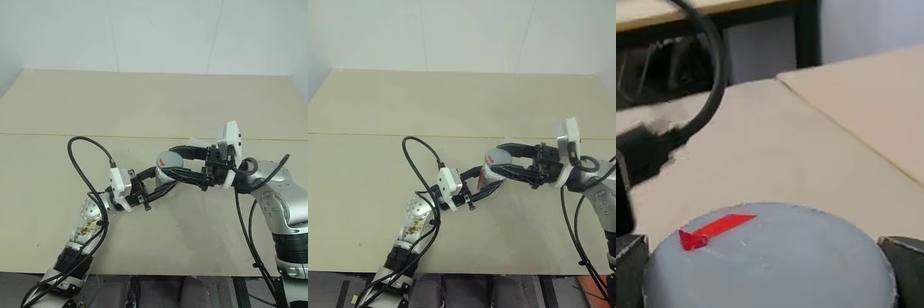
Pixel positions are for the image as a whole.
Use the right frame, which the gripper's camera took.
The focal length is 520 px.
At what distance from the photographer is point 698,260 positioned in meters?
0.097

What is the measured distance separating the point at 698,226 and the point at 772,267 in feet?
0.077

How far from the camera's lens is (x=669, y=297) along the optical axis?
0.087 m

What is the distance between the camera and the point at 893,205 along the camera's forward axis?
427 mm

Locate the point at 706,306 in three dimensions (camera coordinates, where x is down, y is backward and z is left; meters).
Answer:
(0.026, -0.085, 0.011)

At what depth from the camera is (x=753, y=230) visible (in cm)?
10.7

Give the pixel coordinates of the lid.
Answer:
(770,298)

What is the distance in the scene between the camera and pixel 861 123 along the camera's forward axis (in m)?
0.568

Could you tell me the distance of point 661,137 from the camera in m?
0.198

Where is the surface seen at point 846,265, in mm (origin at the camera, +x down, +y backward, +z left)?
(21, -95, -14)

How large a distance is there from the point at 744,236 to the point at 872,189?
36.1 centimetres

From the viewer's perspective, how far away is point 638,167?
0.622ft

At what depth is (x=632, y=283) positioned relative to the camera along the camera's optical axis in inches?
3.35

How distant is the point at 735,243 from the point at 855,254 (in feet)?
0.077
